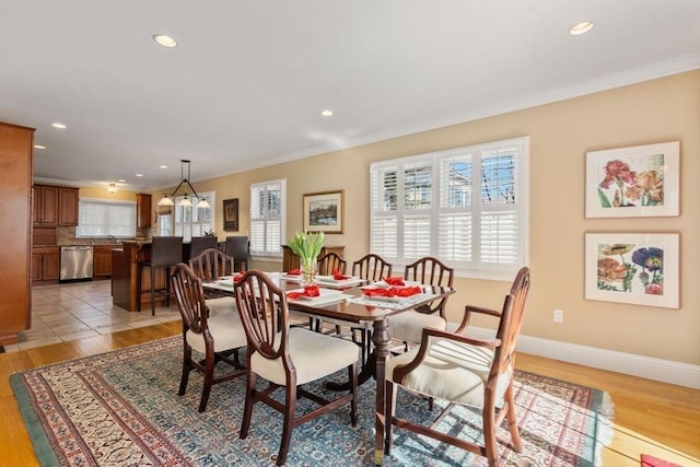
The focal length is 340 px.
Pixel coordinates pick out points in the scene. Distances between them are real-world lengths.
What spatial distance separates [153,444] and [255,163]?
5.17 meters

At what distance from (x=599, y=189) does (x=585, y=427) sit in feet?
6.43

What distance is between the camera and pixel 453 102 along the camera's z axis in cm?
345

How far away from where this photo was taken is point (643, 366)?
2.80m

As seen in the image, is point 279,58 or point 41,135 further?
point 41,135

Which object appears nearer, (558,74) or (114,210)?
(558,74)

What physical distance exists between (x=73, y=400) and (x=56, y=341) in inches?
71.7

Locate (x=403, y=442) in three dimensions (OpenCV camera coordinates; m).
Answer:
(0.30, 1.17, 1.90)

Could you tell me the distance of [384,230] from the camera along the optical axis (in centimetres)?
449

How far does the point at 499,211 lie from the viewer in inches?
138

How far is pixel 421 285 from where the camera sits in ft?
8.49

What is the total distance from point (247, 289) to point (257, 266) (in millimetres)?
4888

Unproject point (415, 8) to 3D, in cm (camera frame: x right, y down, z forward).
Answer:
(38, -133, 200)

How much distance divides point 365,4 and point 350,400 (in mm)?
2349

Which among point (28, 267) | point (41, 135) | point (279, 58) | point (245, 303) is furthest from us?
point (41, 135)

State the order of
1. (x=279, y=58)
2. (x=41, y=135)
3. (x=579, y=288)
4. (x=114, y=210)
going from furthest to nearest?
(x=114, y=210)
(x=41, y=135)
(x=579, y=288)
(x=279, y=58)

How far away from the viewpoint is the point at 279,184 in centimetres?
598

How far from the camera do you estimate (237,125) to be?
4.23m

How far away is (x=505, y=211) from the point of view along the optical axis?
3.48 metres

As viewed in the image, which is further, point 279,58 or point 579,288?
point 579,288

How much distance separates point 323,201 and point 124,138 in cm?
292

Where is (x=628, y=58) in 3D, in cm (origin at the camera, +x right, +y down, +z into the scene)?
(214, -134, 261)

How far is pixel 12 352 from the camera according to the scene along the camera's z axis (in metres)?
3.38
